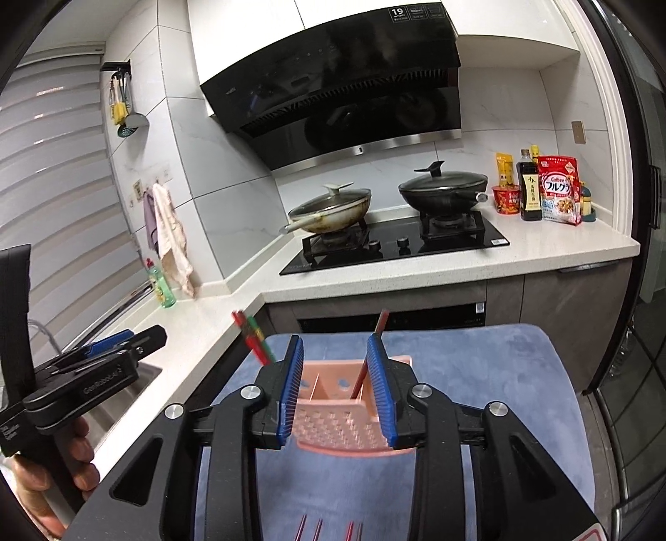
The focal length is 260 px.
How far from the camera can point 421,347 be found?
1.606 ft

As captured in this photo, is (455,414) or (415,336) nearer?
(455,414)

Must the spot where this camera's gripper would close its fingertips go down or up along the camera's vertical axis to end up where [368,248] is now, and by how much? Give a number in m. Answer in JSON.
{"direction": "up", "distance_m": 0.145}

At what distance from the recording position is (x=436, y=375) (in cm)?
41.3

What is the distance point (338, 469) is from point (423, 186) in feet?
2.513

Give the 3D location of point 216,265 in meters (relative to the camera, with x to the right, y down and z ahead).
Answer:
(-0.406, -0.049, 0.824)

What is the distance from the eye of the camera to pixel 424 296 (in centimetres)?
67.9

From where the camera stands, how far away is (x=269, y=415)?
0.229 ft

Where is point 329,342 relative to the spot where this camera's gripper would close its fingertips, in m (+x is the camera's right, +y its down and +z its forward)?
(-0.012, 0.108, 0.456)

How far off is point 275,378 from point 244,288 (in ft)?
2.756

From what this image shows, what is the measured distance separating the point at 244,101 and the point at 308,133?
31.4 cm

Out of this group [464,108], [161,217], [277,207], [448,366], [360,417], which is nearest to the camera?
[360,417]

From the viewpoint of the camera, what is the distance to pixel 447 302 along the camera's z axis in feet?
2.195

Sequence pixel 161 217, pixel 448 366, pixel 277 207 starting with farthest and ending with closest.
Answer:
pixel 277 207
pixel 161 217
pixel 448 366

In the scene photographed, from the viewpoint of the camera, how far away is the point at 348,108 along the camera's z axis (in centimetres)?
84.2

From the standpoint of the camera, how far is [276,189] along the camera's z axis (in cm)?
123.4

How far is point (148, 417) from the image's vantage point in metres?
0.375

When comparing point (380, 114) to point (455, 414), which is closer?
point (455, 414)

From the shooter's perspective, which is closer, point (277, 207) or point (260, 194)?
point (260, 194)

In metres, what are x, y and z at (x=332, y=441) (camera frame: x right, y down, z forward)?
(-0.003, 0.227, 0.311)

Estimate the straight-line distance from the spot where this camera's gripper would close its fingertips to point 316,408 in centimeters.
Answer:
18.1

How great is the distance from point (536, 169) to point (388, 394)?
1005 millimetres

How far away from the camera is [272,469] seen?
0.316 meters

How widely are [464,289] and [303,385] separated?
0.509 metres

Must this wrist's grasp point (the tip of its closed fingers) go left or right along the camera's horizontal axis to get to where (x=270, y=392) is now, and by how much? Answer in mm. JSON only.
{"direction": "left", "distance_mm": 23}

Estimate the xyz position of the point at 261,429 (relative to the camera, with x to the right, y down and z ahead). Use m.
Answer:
(-0.021, 0.044, 0.064)

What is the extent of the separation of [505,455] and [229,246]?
960 millimetres
